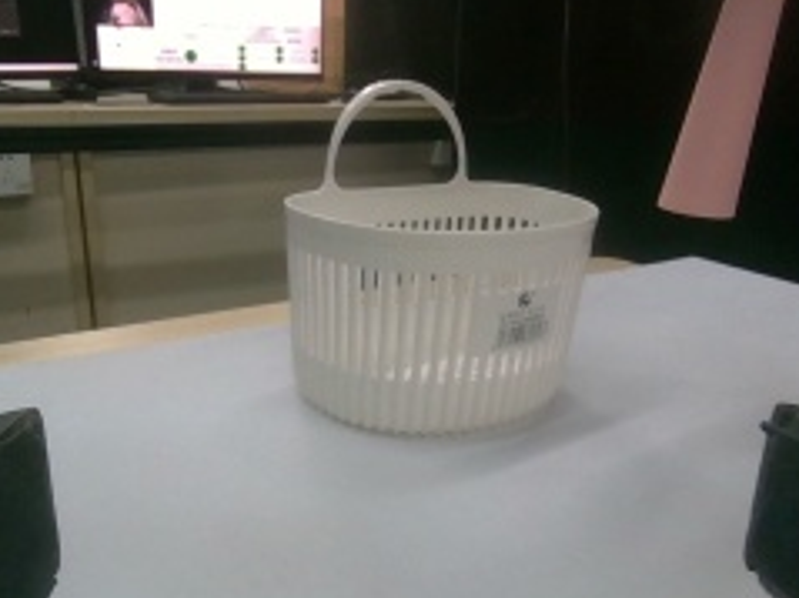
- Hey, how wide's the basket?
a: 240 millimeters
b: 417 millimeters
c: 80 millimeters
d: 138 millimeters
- d: 138 millimeters
